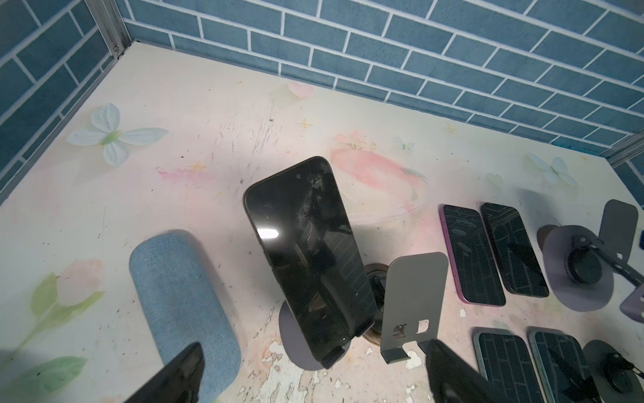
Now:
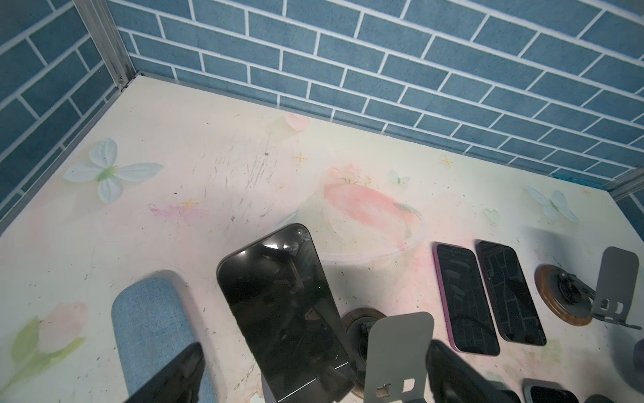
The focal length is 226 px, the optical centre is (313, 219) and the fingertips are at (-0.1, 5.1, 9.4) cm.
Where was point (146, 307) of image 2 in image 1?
[163, 259]
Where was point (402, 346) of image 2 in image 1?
[419, 285]
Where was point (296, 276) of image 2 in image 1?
[318, 210]
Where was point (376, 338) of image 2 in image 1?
[393, 278]
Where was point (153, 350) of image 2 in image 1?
[174, 298]
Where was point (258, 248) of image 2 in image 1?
[282, 178]
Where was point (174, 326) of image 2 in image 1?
[193, 277]
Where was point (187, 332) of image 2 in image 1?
[205, 283]
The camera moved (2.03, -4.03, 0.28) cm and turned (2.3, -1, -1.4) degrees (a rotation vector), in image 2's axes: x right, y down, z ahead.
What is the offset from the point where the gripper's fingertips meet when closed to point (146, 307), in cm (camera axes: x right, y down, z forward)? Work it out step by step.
Match in image 1: (163, 259)
Lens distortion: small, but non-square pixels can throw off triangulation
Depth ≈ 23.3 cm
Right of the camera ≈ -17.3 cm
Down from the camera ≈ 8.3 cm
From the fingertips = (right, down, depth) - fingertips = (-17.3, 8.3, 23.3) - (-0.1, 5.1, 9.4) = (-17.2, 3.2, 13.9) cm
Between the fingers? no
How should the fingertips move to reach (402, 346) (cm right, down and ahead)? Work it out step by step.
Match in image 1: (419, 285)
Lens distortion: small, but non-square pixels can throw off triangulation
Depth ≈ 21.4 cm
Right of the camera ≈ 8.5 cm
Down from the camera ≈ 11.1 cm
From the fingertips = (right, down, depth) - fingertips = (8.5, 11.1, 21.4) - (-0.1, 5.1, 9.4) = (8.6, 6.0, 12.0) cm
Between the fingers? no
